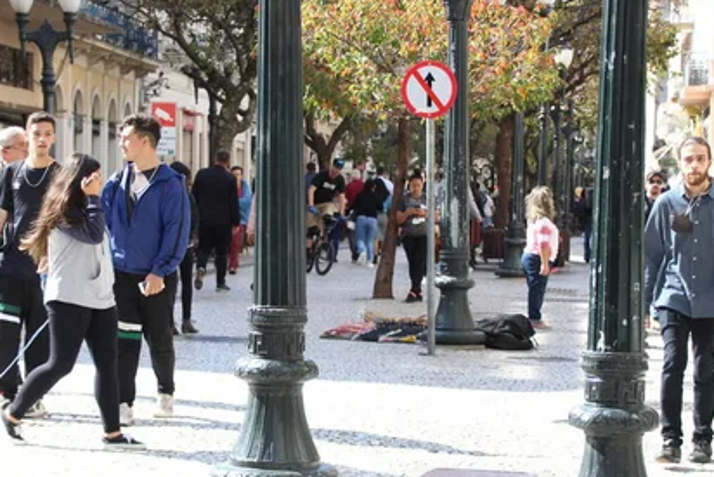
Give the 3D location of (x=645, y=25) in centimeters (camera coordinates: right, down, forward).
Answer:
(109, -80, 660)

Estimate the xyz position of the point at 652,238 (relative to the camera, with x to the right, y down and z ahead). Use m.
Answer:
(1.58, 0.00, 9.36)

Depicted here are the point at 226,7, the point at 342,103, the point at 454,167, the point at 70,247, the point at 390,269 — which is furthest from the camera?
the point at 226,7

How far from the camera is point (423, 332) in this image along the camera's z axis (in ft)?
53.5

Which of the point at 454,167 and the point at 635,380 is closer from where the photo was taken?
the point at 635,380

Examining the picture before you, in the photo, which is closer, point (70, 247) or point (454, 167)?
point (70, 247)

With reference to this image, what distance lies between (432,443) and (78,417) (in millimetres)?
2167

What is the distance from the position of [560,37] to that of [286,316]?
27410 mm

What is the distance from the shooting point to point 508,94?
21.7m

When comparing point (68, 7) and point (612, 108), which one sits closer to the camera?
point (612, 108)

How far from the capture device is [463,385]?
1263 centimetres

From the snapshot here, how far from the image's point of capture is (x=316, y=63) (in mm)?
24108

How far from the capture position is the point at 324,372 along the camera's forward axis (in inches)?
524

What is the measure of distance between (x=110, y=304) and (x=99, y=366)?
0.33 meters

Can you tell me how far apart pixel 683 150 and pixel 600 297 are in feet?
8.96

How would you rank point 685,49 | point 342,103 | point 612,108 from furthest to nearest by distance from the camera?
1. point 685,49
2. point 342,103
3. point 612,108

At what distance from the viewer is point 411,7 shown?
65.3 ft

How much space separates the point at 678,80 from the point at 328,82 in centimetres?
5252

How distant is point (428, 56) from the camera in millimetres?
19767

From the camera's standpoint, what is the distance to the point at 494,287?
2553cm

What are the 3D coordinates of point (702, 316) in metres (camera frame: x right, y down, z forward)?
(1.79, 0.40, 9.11)

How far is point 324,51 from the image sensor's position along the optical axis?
20331mm

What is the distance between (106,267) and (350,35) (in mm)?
11364
